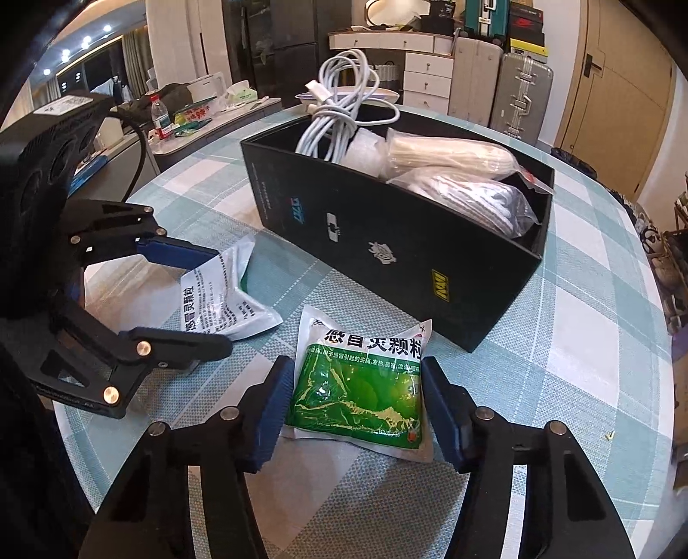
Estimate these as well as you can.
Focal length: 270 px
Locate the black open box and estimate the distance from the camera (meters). (409, 257), 0.118 m
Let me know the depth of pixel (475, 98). Depth: 1.253 m.
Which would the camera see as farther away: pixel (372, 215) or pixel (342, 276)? The more distant is pixel (342, 276).
